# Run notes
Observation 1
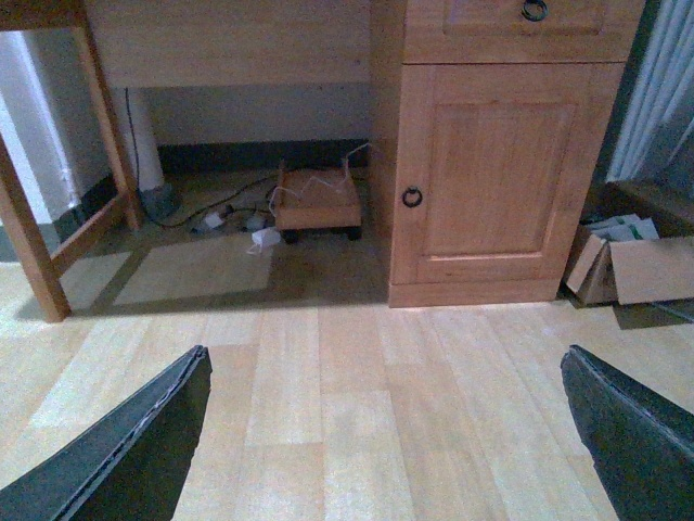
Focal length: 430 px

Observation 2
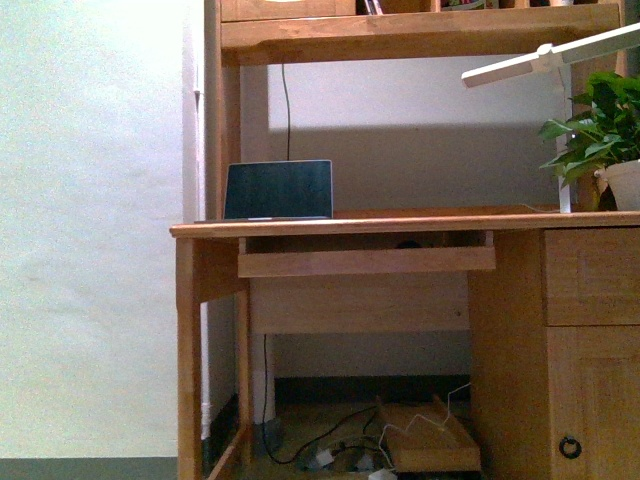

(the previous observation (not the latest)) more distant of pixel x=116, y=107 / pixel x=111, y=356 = pixel x=116, y=107
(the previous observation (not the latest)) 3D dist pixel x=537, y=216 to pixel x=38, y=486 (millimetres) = 1012
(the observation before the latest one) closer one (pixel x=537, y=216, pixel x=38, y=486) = pixel x=38, y=486
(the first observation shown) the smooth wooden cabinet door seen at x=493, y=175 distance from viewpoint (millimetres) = 893
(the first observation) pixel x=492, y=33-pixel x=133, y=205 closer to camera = pixel x=492, y=33
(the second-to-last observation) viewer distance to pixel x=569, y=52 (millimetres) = 777
